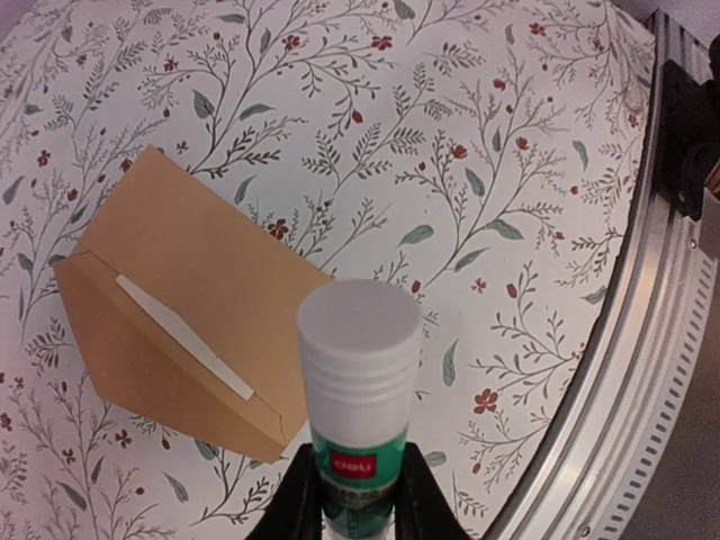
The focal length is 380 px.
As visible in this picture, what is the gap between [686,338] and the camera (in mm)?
256

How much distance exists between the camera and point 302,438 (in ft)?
0.767

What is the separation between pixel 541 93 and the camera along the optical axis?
0.285 metres

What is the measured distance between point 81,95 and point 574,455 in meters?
0.517

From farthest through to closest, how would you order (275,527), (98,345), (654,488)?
1. (654,488)
2. (98,345)
3. (275,527)

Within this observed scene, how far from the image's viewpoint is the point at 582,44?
301 millimetres

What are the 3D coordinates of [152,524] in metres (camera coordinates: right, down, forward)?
(-0.154, 0.196, 0.215)

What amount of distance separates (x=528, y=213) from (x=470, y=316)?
0.091 meters

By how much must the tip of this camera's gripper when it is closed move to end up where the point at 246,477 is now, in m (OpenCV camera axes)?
(-0.075, 0.093, 0.133)

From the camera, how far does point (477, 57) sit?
0.942 ft

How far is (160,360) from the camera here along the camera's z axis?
0.758 ft

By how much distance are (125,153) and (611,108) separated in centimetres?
43.1

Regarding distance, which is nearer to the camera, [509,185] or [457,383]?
[457,383]

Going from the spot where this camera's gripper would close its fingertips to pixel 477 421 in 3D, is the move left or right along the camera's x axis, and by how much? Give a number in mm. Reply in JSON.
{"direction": "right", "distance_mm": 83}

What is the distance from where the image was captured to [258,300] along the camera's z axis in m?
0.245

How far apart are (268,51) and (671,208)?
39.0cm

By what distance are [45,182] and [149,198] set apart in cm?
11.8

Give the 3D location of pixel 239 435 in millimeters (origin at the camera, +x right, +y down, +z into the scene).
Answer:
(-74, 108, 219)

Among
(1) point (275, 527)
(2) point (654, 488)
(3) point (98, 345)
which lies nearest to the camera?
(1) point (275, 527)

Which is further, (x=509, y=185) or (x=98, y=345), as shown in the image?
(x=509, y=185)

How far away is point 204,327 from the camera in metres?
0.240

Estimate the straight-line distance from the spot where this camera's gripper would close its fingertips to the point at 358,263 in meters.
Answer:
0.168

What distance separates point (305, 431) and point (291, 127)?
0.213 meters

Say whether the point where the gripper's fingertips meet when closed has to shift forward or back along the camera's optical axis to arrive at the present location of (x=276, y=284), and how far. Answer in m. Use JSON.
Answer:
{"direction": "forward", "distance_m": 0.154}

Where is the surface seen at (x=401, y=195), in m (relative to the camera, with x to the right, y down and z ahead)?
(0.031, -0.048, 0.263)

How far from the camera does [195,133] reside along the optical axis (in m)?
0.263

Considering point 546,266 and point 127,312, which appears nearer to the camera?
point 127,312
